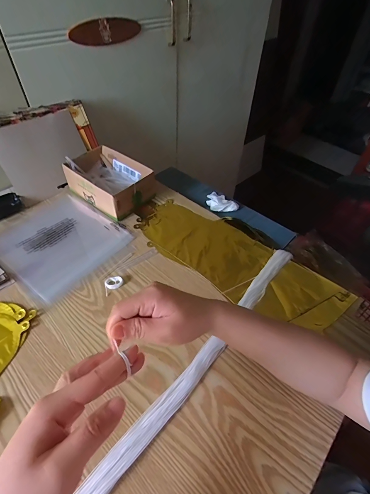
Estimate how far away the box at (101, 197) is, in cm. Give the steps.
Edges: (76, 157), (145, 203)
Real span ≈ 19.8 cm
Apparent span = sqrt((145 - 76)^2 + (203 - 157)^2) = 83 px
Focal length ≈ 270 px
Distance from the camera = focal length * real span / apparent span = 270 * 19.8 / 83 = 64.4 cm
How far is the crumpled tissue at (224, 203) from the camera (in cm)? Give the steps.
Edges: (206, 196), (238, 208)
Real span ≈ 8.4 cm
Apparent span = sqrt((238 - 206)^2 + (208 - 196)^2) = 34 px
Distance from the camera = focal length * real span / apparent span = 270 * 8.4 / 34 = 66.7 cm
